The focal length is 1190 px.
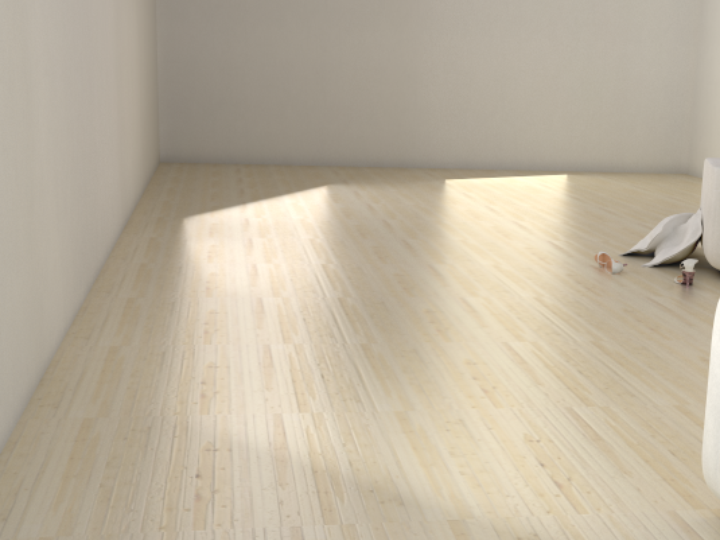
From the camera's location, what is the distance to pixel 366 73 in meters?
11.9

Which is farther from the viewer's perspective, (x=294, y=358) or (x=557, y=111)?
(x=557, y=111)

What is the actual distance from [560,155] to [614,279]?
6476mm

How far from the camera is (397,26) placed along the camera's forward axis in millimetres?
11901

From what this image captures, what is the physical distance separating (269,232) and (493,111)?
534 cm

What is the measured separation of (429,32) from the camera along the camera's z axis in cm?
1195

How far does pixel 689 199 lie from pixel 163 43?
5169 millimetres

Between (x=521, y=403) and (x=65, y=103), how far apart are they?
216 centimetres

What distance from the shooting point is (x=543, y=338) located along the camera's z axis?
463cm

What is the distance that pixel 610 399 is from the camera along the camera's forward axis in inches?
149

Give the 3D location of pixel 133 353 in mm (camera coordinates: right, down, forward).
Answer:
(-790, 297, 4289)

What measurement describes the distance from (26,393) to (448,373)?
136 cm

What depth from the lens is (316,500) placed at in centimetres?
287

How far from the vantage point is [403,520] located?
8.98 feet

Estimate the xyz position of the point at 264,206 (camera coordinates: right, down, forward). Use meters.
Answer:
(-0.67, -0.44, 8.61)

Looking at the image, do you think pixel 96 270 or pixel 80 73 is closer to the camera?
pixel 80 73

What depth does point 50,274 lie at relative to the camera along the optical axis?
4200mm

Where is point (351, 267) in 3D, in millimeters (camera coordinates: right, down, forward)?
(-39, -12, 6176)

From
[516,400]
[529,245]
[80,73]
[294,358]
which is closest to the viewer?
[516,400]

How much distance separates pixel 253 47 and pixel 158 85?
971 mm

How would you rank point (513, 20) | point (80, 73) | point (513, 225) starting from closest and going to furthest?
point (80, 73) < point (513, 225) < point (513, 20)

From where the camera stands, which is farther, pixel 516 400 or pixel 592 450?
pixel 516 400

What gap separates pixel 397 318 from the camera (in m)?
4.95
